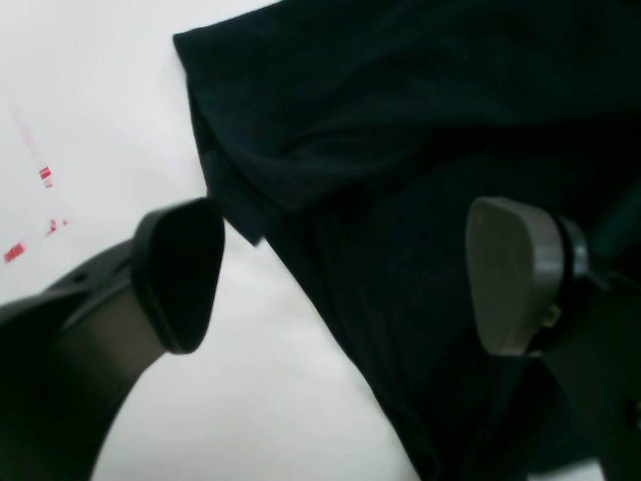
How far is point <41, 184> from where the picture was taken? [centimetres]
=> 28.2 centimetres
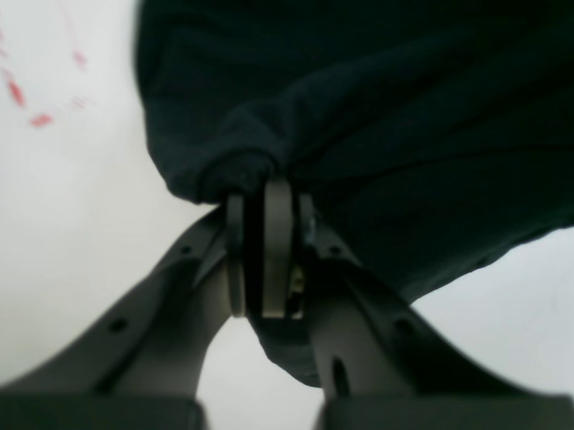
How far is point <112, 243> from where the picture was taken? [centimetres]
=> 27.7 centimetres
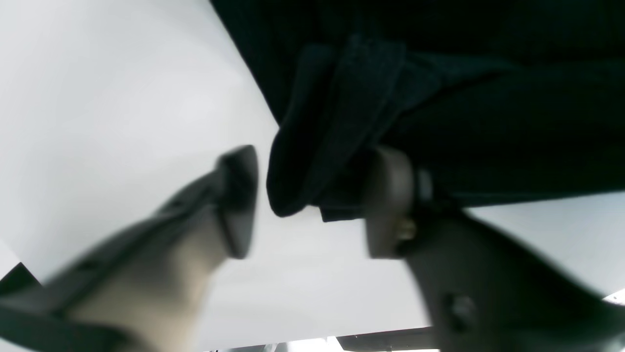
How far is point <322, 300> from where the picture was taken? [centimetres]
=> 18.2 centimetres
